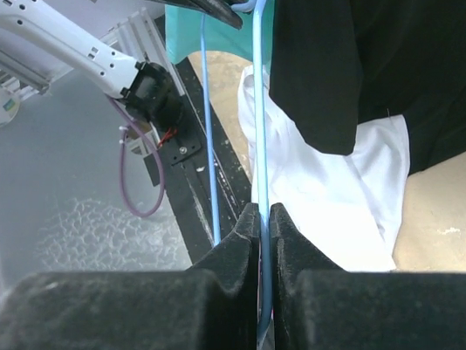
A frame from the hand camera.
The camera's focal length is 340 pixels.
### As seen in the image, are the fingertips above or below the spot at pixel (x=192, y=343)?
above

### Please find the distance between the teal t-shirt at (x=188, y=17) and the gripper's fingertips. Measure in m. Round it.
0.25

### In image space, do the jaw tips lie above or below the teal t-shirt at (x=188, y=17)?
below

